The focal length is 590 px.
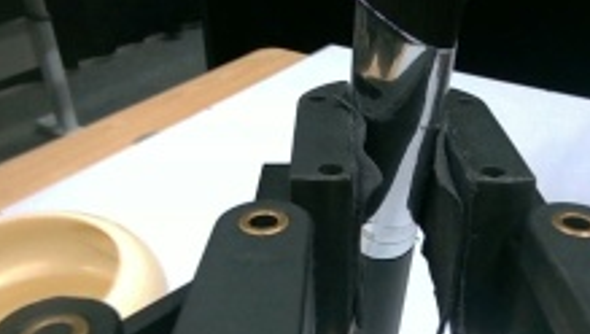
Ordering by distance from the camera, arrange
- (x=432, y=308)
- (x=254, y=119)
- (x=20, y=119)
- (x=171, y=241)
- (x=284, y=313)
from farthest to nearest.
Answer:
1. (x=20, y=119)
2. (x=254, y=119)
3. (x=171, y=241)
4. (x=432, y=308)
5. (x=284, y=313)

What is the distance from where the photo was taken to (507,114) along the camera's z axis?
0.513 m

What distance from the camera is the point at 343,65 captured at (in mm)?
623

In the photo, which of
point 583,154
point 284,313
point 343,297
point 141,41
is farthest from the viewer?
point 141,41

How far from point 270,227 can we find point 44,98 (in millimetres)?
2325

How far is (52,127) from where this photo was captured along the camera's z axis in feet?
6.305

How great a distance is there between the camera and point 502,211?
80 millimetres

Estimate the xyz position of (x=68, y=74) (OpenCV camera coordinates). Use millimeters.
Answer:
(-882, -366, 2377)

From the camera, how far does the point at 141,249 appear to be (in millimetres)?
217

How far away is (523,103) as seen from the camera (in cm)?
53.2

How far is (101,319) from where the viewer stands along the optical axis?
63 mm

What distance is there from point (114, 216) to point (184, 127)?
0.131m

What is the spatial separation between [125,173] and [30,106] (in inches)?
74.25

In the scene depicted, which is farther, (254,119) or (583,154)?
(254,119)

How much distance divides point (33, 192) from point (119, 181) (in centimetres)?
7.6

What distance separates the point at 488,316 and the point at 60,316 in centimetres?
5.9

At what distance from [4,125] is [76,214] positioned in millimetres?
1991

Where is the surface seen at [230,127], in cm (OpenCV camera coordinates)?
(-5.4, -3.4, 51.3)

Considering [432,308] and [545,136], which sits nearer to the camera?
[432,308]

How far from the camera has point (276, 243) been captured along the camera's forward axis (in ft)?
0.237

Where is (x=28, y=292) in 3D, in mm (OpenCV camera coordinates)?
(-108, 51, 250)

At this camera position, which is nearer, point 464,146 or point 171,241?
point 464,146

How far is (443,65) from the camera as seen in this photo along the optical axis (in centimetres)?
9.0
